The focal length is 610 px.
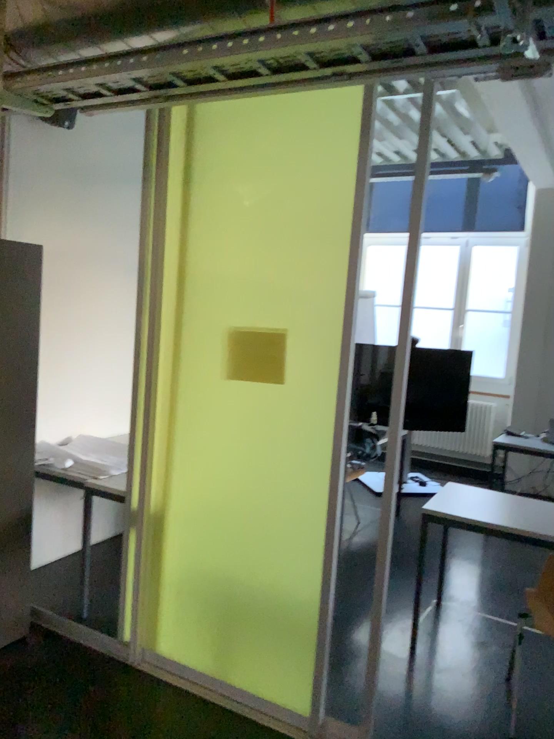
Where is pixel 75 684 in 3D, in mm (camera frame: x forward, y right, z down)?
(2637, -865, 1390)

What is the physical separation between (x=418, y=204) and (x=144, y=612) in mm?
2126

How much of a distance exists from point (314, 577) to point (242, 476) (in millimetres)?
492

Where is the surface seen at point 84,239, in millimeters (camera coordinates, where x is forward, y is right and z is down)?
(3857, -1211, -767)

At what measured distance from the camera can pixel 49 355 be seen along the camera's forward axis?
362cm

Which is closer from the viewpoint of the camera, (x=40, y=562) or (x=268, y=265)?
(x=268, y=265)

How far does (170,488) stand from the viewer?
2.75 meters

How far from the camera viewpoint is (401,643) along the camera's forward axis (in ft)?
10.4

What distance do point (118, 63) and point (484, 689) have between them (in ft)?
9.77

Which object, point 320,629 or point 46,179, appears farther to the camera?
point 46,179

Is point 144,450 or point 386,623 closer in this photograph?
point 144,450

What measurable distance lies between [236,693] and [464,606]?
5.40 feet

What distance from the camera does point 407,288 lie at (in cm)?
219

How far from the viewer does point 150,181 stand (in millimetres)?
2662

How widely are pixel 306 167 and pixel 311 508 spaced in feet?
4.32

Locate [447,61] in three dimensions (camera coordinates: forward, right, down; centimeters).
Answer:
(150, 42, -73)

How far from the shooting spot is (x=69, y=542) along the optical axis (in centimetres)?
394

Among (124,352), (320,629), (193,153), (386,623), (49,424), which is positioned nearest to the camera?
(320,629)

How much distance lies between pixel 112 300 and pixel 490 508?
2744 millimetres

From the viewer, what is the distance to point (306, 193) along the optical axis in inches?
93.0

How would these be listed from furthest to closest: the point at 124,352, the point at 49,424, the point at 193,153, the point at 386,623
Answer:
the point at 124,352, the point at 49,424, the point at 386,623, the point at 193,153

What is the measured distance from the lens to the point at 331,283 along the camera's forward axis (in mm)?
2330

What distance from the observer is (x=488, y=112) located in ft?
12.8
